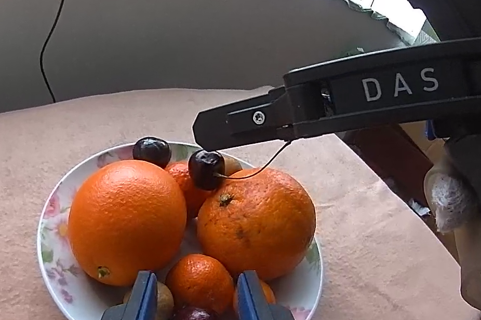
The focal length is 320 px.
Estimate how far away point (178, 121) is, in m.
0.340
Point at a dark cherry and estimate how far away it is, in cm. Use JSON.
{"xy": [150, 150], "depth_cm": 22.2}
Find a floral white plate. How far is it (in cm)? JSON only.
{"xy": [80, 297], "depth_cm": 15.2}
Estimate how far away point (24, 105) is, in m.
0.417
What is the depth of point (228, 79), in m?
0.599
